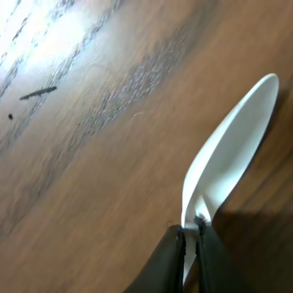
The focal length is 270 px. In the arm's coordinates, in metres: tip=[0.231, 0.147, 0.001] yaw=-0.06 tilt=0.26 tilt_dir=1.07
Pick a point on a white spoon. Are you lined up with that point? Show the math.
White spoon: pixel (230, 159)
Where the gripper would land: (180, 218)
Error right in the picture ≈ 0.018 m
Error up in the picture ≈ 0.026 m
Picture right, in the arm's axes = (cos(yaw), sin(yaw)) = (cos(-0.06), sin(-0.06)) = (0.998, -0.060)
Picture up, in the arm's axes = (-sin(yaw), cos(yaw)) = (0.060, 0.998)
Move = error right × picture right + error up × picture up = 0.018 × (0.998, -0.060) + 0.026 × (0.060, 0.998) = (0.020, 0.025) m
New position = tip + move = (0.231, 0.147) + (0.020, 0.025) = (0.251, 0.172) m
Length of the move = √(0.020² + 0.025²) = 0.032 m
Lined up (within 0.02 m)? 0.032 ≥ 0.02, so no
